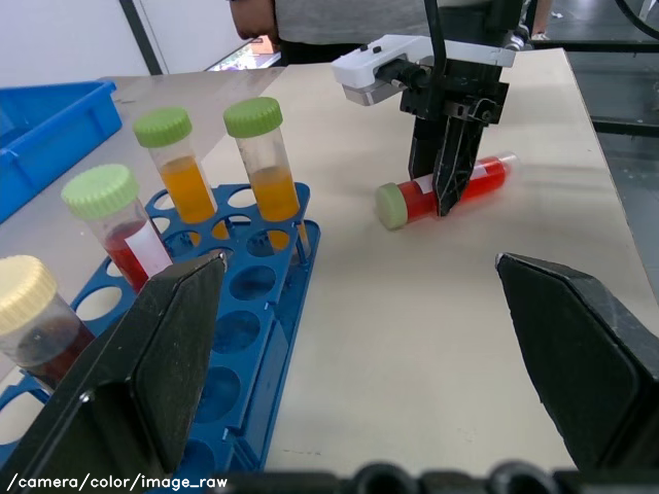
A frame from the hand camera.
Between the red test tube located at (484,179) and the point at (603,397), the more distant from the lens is the red test tube located at (484,179).
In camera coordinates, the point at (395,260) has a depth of 29 cm.
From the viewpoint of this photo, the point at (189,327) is 8 cm away.
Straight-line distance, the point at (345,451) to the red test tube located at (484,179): 22 cm.
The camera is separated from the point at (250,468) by 19 cm.
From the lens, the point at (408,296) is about 27 cm away.
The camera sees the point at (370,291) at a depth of 27 cm.
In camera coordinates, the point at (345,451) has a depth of 20 cm.
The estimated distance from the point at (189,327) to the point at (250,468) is 14 cm.
